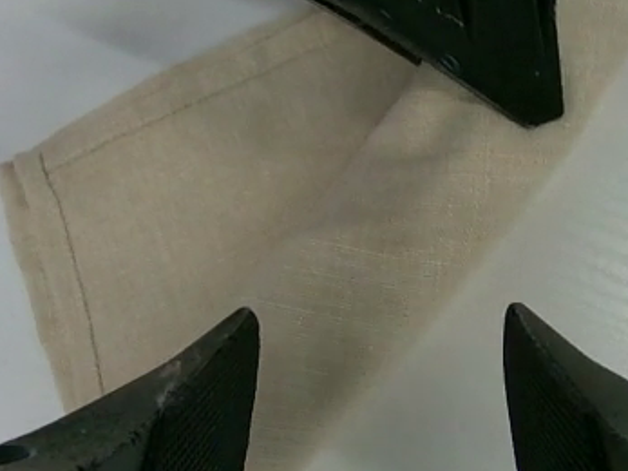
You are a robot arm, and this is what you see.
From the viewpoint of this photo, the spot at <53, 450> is 82 mm away.
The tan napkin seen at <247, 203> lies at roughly 242 mm from the camera.
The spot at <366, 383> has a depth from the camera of 212 mm.
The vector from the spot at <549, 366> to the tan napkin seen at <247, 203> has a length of 150 mm.
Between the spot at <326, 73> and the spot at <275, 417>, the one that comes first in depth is the spot at <275, 417>.
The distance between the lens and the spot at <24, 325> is 261 mm.
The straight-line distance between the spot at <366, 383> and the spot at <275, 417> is 28 mm.
